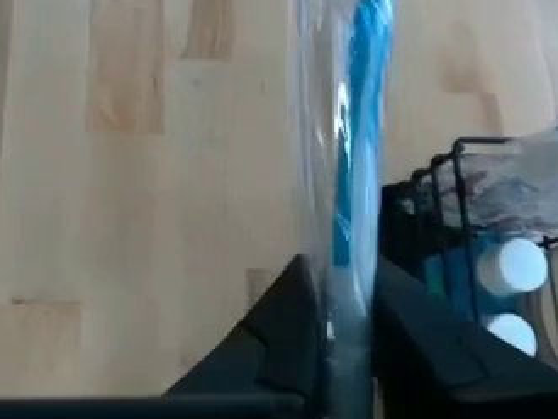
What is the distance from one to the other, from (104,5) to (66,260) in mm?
153

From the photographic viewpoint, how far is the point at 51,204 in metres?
0.296

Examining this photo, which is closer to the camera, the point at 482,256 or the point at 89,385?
the point at 482,256

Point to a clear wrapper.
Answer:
(345, 109)

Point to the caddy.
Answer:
[499,243]

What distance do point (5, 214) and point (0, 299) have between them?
0.044m

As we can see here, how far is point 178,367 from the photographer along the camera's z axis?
292 mm

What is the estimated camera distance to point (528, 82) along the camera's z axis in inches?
14.69

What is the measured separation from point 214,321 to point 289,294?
0.220 m

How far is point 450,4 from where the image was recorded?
376 mm

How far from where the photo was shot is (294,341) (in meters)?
0.071

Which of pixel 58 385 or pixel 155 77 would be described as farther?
pixel 155 77

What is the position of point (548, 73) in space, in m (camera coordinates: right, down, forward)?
(0.190, -0.095, 0.378)

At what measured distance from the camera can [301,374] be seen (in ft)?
0.210

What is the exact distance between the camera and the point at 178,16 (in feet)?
1.102

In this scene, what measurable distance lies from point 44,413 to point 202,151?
0.289 m

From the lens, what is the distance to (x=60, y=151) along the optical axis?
304 millimetres

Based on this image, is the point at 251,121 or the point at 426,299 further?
the point at 251,121

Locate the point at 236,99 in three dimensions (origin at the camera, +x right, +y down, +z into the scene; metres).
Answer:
(-0.025, -0.066, 0.331)
